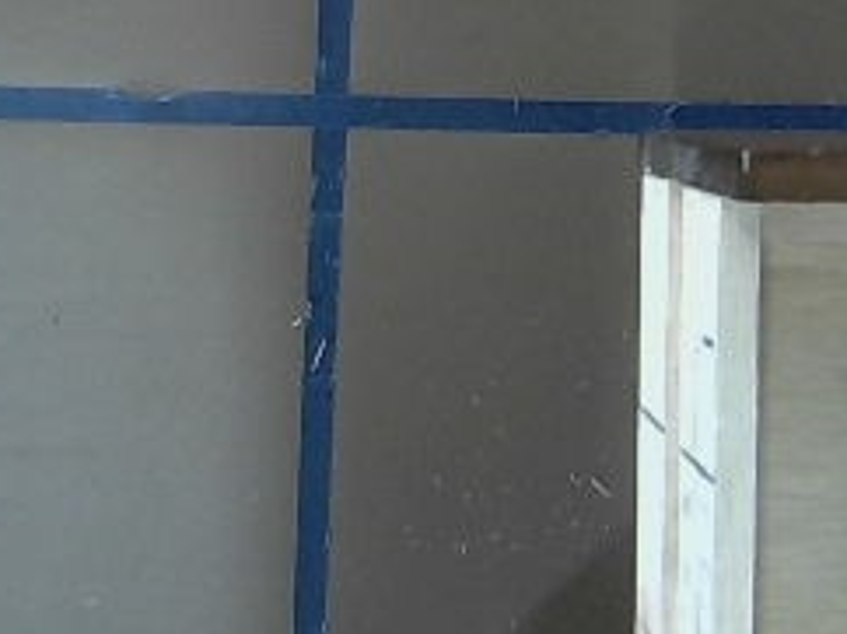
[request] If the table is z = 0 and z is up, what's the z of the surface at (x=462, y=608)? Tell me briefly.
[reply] Its height is 0.0 in.
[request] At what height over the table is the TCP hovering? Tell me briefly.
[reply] The tips are 12.5 in up.
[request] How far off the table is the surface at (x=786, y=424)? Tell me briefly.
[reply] Its height is 4.5 in.
